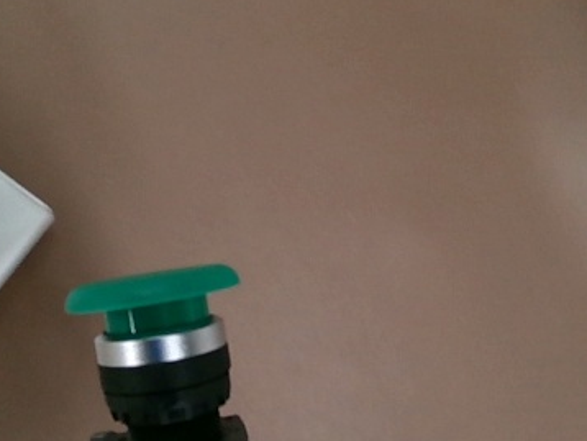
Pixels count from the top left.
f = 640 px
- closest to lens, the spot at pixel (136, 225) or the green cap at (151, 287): the green cap at (151, 287)
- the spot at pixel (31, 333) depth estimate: 40 centimetres
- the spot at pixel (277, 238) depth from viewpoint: 44 centimetres
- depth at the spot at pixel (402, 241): 45 centimetres
